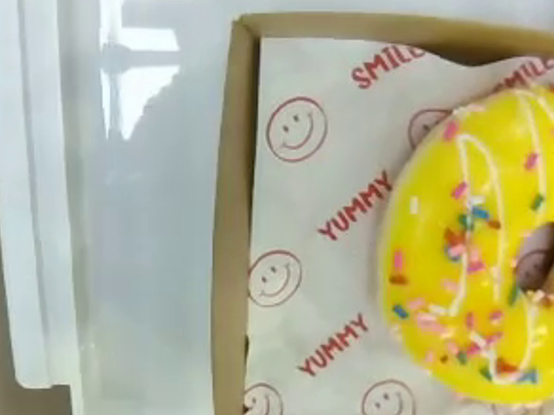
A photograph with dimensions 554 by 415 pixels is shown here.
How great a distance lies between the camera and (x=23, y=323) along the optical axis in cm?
17.5

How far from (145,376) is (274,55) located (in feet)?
0.343

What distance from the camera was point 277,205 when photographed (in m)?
0.193

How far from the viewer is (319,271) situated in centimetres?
20.3

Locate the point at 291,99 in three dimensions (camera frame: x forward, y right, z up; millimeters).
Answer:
(180, 4, 28)

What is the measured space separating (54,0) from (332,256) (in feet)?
0.347

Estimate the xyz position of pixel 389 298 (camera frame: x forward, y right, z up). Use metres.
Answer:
(0.182, 0.031, -0.024)

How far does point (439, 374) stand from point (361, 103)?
78 millimetres

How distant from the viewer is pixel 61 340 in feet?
0.595

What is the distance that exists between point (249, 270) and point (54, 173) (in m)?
0.062

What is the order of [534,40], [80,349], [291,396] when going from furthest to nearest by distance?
[291,396]
[80,349]
[534,40]

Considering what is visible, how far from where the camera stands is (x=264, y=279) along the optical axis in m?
0.200

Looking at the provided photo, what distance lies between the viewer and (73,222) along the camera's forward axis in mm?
180

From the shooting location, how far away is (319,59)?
178 millimetres

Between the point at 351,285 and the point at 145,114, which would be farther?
the point at 351,285

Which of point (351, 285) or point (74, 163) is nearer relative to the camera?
point (74, 163)

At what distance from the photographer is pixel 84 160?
18.4 centimetres

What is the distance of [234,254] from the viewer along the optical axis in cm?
18.7

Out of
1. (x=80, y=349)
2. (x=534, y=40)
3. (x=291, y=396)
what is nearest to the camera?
(x=534, y=40)

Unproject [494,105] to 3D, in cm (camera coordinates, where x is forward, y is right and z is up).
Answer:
(17.2, 5.7, 2.7)

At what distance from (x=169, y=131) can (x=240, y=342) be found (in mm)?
64

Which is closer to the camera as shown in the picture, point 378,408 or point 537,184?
point 537,184

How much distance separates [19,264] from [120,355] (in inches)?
1.90
